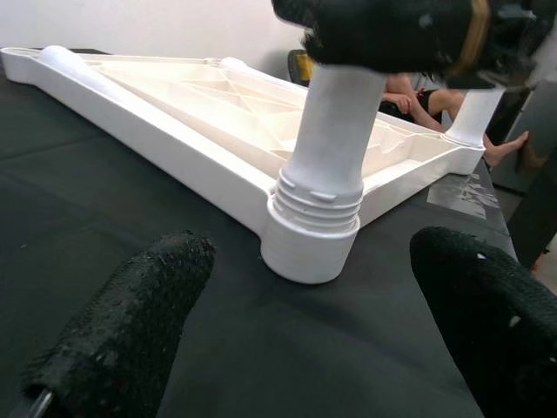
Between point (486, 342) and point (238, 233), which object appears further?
point (238, 233)

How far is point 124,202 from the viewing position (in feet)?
0.842

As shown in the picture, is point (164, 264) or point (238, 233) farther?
point (238, 233)

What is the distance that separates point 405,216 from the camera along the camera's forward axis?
344mm

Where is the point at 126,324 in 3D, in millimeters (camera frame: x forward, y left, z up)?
(61, 26, -20)

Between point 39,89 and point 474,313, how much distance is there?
50.0cm

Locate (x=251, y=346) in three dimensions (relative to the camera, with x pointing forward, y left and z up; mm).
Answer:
(178, 14, -68)

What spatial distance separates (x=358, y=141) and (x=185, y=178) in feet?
0.487

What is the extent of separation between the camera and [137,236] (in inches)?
8.97

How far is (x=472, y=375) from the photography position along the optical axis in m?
0.072

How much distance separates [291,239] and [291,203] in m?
0.021

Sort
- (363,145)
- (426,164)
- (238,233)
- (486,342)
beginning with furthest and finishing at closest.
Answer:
(426,164) → (238,233) → (363,145) → (486,342)

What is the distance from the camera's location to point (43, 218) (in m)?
0.233

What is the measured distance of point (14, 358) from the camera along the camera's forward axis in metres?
0.147

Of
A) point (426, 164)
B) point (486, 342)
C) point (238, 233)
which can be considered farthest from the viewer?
point (426, 164)

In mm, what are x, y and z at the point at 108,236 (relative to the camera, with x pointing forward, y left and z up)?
(224, 108, -17)

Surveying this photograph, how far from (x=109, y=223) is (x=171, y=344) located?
184mm

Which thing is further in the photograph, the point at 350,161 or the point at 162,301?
the point at 350,161

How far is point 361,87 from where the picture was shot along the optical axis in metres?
0.157

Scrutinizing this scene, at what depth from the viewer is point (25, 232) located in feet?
0.717

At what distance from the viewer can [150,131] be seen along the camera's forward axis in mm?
283

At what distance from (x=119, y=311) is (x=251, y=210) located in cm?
17.6

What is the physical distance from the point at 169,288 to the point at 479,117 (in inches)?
19.64
